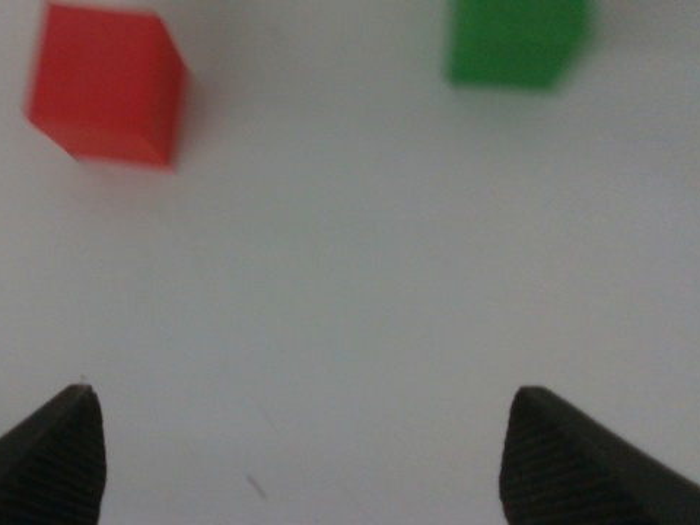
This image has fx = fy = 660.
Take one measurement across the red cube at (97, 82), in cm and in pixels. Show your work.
Physical size ≈ 7.0 cm
Opposite edges: (34, 75), (183, 93)
Apparent size = √((183 − 34)² + (93 − 75)²) = 150 px
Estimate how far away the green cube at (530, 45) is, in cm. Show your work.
Physical size ≈ 5.3 cm
Opposite edges: (451, 45), (584, 45)
Apparent size = 584 − 451 = 133 px
Depth = focal length × physical size / apparent size = 660 × 5.3 / 133 = 26.3 cm
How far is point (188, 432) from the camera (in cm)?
30.1
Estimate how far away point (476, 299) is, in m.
0.301
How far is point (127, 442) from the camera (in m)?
0.306
